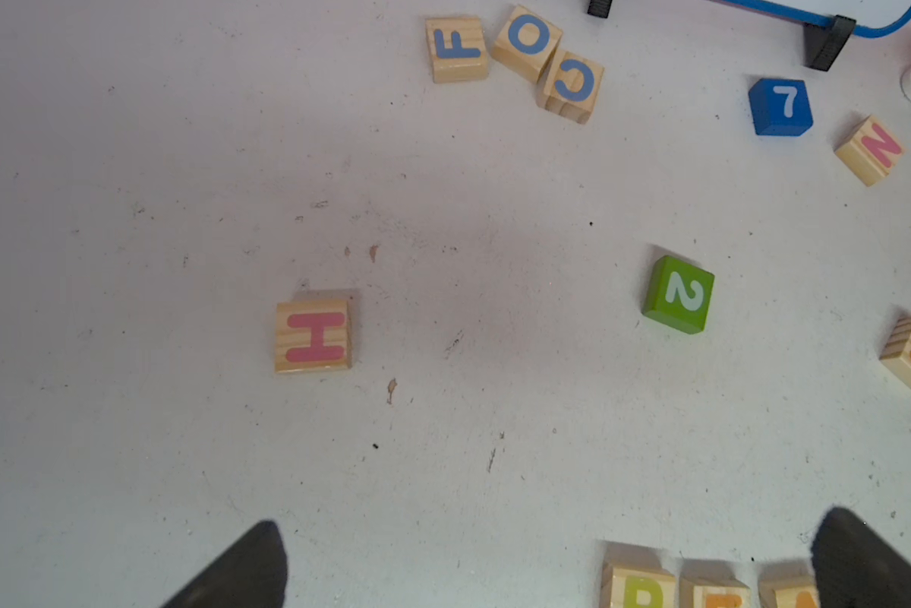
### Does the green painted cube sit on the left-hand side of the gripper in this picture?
No.

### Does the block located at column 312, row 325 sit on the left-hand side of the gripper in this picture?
Yes.

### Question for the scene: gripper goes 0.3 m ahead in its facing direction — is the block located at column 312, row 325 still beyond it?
No.

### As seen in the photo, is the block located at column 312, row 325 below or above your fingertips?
Above.

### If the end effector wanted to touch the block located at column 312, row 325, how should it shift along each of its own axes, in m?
0.096 left / 0.038 down / 0.128 forward

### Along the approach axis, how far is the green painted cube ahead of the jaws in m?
0.163

